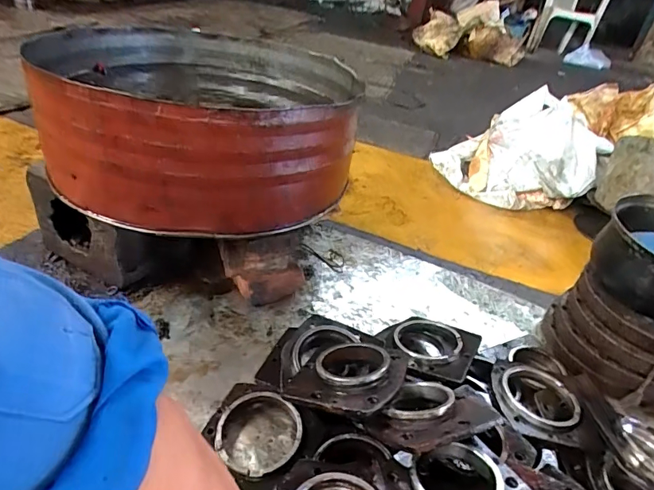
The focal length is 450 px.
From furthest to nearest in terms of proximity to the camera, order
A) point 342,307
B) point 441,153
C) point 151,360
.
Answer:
1. point 441,153
2. point 342,307
3. point 151,360

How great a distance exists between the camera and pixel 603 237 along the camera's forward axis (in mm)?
784

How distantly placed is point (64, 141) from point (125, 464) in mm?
503

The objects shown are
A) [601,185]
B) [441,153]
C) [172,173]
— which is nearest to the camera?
[172,173]

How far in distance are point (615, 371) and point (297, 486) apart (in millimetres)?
580

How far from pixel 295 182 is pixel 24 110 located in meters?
0.93

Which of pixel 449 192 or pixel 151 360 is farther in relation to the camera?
pixel 449 192

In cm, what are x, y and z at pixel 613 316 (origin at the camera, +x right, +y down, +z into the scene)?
(48.1, 11.9, 75.4)

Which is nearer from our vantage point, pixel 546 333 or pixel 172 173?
pixel 172 173

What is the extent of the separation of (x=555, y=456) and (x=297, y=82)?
763mm

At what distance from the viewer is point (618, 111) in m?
1.34

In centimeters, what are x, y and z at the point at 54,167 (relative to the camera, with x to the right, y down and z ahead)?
(-37.5, -10.7, 61.9)

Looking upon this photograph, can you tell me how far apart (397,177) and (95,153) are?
93.9 centimetres

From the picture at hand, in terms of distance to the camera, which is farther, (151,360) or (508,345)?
(508,345)

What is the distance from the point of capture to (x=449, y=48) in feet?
8.54

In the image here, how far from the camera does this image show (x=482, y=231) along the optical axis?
1.24m

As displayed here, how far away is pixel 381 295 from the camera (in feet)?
3.00

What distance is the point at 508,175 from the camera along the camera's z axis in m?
1.33

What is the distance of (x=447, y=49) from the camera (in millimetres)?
2598

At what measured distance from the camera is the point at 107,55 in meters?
0.76

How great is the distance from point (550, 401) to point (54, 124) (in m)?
0.83

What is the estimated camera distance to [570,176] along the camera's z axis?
4.288 ft

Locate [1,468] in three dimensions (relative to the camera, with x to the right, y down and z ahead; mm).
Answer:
(-131, 90, 182)
